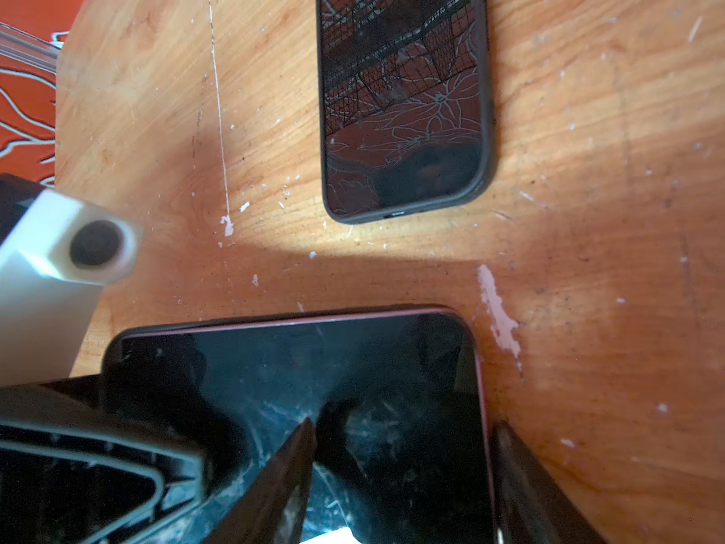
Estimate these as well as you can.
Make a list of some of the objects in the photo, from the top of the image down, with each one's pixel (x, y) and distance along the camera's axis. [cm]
- black smartphone: [407, 120], 10.8 cm
- black smartphone: [394, 398], 9.8 cm

